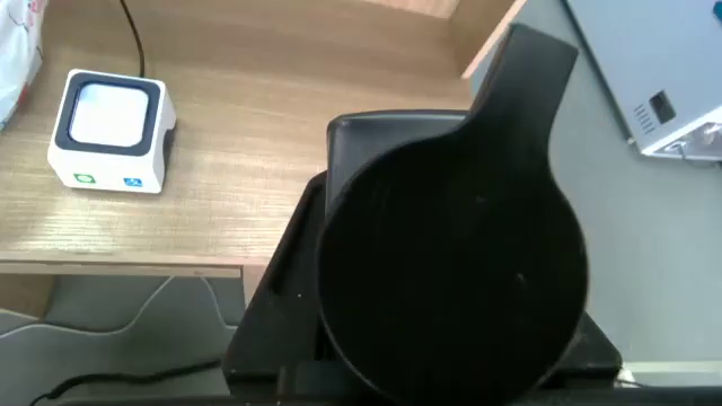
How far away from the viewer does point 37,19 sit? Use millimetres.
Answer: Depth: 414 millimetres.
